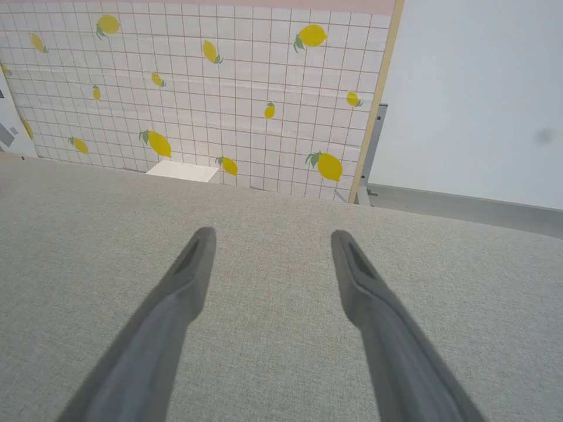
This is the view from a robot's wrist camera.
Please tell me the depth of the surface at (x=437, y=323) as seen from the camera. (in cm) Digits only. 26.8
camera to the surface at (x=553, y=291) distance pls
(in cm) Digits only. 31.8
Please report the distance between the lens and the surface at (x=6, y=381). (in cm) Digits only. 17.7
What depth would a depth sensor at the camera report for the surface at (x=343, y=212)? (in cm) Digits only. 40.3
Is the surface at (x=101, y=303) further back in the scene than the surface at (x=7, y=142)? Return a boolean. false
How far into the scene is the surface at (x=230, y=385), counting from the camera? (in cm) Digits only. 20.3
